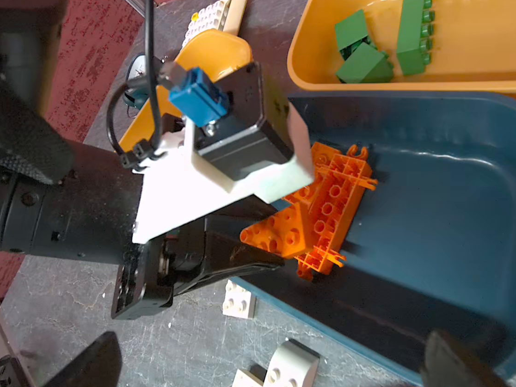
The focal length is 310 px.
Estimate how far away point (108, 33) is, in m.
0.77
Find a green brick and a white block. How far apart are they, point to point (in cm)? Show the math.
Green brick: pixel (366, 67), depth ≈ 29.0 cm
White block: pixel (240, 300), depth ≈ 30.3 cm
Difference in the image plane ≈ 23.9 cm
Depth difference = 30.3 − 29.0 = 1.3 cm
Straight-line distance = √(difference in the image plane² + depth difference²) = √(23.9² + 1.3²) = 23.9 cm
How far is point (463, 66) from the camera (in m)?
0.27
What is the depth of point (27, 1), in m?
0.10
